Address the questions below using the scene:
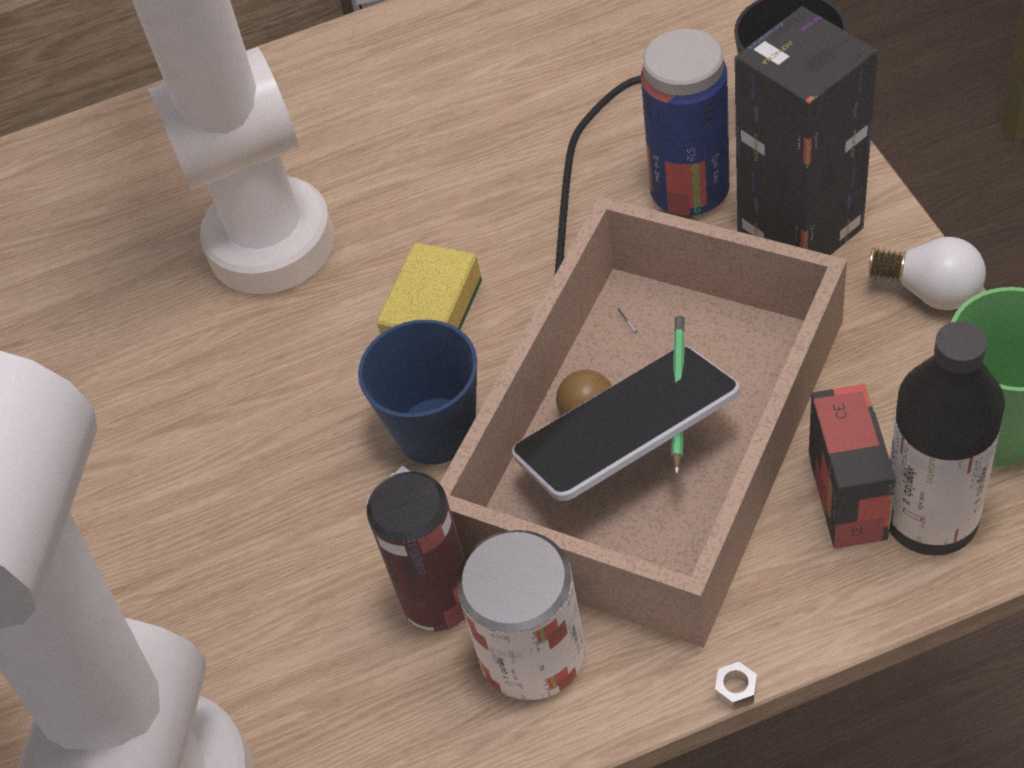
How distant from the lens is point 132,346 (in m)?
1.309

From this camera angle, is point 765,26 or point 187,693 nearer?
point 187,693

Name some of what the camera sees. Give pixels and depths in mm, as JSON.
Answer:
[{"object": "bulb", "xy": [934, 271], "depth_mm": 1191}]

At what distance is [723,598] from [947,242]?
0.329 m

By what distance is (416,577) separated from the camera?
1052 mm

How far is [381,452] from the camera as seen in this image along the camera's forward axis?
3.988 ft

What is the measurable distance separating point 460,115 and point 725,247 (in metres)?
0.329

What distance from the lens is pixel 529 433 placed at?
47.45 inches

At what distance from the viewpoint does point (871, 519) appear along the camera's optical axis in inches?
42.94

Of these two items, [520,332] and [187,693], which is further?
[520,332]

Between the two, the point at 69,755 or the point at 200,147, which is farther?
the point at 200,147

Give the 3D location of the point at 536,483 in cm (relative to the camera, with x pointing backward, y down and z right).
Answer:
(-117.8, 7.4, 1.8)

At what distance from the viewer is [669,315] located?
1255mm

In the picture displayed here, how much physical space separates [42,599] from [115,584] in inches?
15.59

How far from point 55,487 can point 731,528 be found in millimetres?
481

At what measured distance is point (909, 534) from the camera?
1.096 metres

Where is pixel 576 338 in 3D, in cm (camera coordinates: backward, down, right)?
(-125.3, -3.6, 5.1)

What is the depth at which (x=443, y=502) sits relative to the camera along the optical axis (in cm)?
102.5
